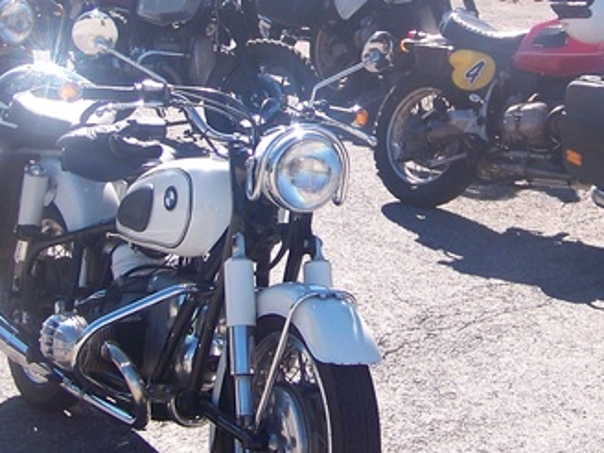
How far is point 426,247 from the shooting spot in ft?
23.3

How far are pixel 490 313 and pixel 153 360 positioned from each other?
224 cm

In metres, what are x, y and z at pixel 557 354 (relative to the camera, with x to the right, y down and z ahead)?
(0.95, 0.47, 5.46)

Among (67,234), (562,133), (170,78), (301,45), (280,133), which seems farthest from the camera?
(301,45)

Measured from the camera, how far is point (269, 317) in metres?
3.75

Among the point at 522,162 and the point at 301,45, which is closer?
the point at 522,162

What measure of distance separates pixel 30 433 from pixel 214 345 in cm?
111

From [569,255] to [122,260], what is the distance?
3143mm

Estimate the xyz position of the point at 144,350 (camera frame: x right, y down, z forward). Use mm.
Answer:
(-427, 336, 4103)

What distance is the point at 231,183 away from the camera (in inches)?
150

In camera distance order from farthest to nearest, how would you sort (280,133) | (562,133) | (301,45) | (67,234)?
(301,45) → (562,133) → (67,234) → (280,133)

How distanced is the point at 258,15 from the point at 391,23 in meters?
0.93

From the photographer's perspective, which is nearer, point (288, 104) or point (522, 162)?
point (288, 104)

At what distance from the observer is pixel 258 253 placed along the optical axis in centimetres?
387

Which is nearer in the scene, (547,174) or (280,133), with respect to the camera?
(280,133)

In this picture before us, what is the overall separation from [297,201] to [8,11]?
4.46 m

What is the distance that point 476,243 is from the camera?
7.18 m

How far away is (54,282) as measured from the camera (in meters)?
4.70

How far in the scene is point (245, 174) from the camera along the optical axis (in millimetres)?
3795

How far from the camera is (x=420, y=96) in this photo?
7819 millimetres

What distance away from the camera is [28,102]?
4783 millimetres

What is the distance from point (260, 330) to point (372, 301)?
2.40 m

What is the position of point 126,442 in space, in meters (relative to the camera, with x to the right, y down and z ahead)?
(-0.54, 0.67, 4.71)
